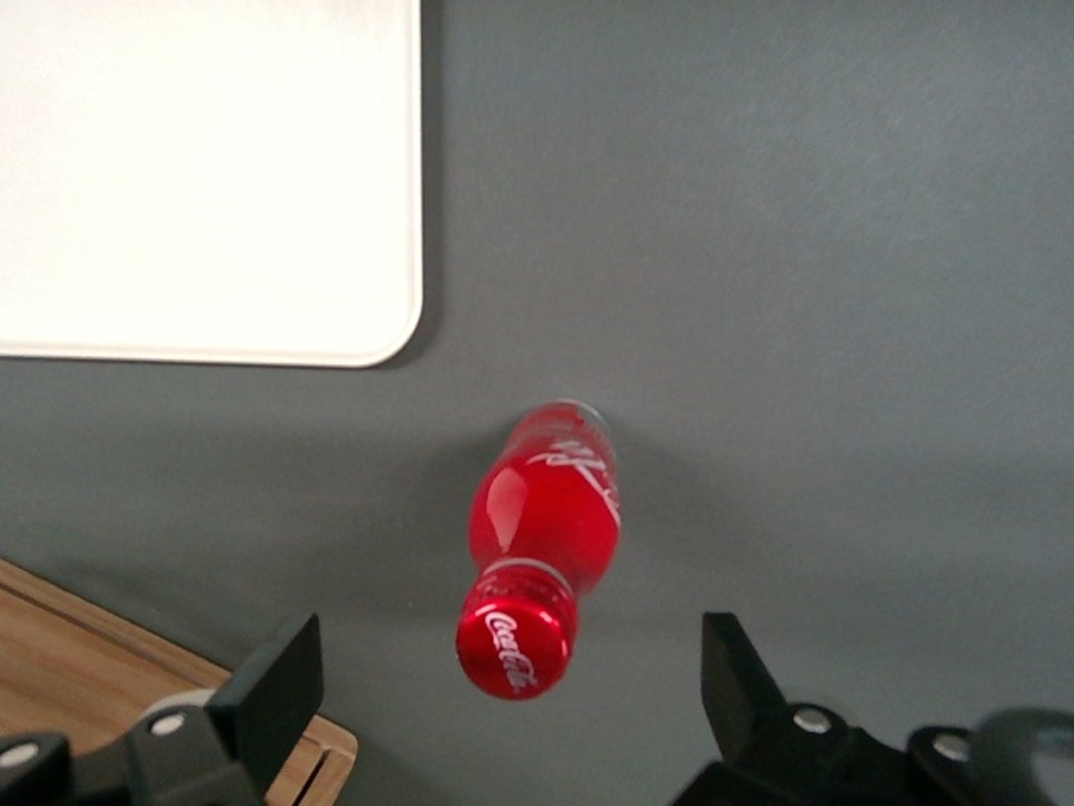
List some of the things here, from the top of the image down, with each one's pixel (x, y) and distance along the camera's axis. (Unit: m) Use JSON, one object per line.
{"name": "white tray", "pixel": [182, 180], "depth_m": 0.317}
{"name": "red Coca-Cola bottle", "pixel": [546, 516], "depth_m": 0.202}
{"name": "wooden board", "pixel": [71, 665], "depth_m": 0.316}

